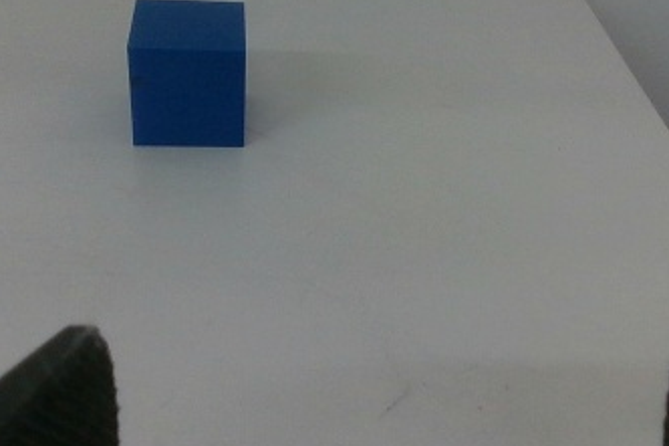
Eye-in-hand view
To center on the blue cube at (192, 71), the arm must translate left.
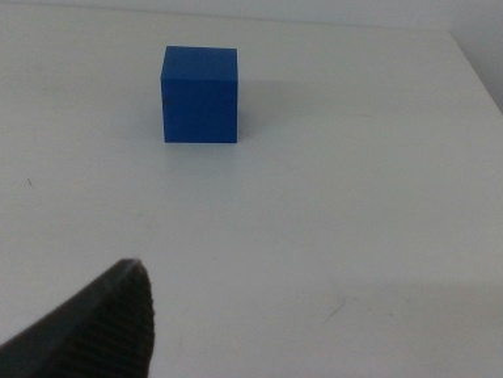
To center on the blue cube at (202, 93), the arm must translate left.
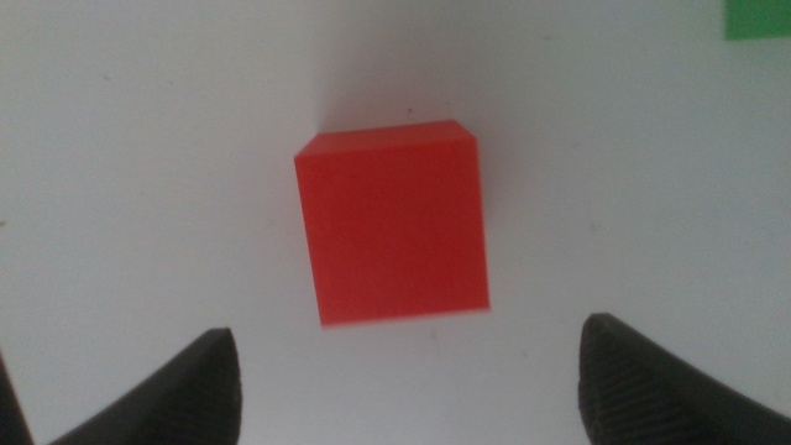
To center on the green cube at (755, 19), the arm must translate right.
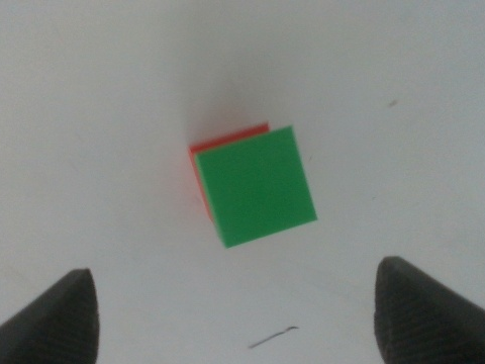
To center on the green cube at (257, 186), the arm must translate right.
